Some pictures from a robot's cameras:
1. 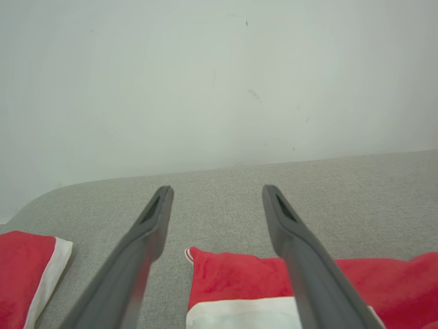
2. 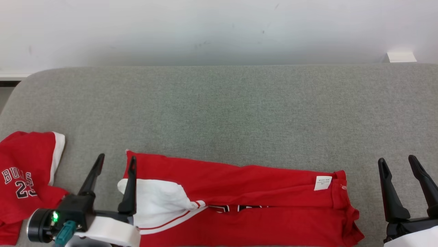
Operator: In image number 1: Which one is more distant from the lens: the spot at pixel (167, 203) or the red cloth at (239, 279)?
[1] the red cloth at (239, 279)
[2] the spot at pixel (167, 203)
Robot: 1
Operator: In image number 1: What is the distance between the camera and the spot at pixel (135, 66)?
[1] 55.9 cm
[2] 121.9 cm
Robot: 1
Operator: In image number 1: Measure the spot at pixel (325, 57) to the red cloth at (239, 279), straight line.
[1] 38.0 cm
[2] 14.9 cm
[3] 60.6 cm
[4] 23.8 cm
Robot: 3
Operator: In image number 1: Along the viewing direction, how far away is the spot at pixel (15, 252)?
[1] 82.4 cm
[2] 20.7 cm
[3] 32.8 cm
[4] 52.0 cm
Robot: 2
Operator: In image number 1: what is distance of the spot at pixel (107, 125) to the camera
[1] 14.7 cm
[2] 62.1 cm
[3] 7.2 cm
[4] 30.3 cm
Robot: 2
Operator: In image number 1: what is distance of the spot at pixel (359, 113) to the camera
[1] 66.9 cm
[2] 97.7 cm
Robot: 1
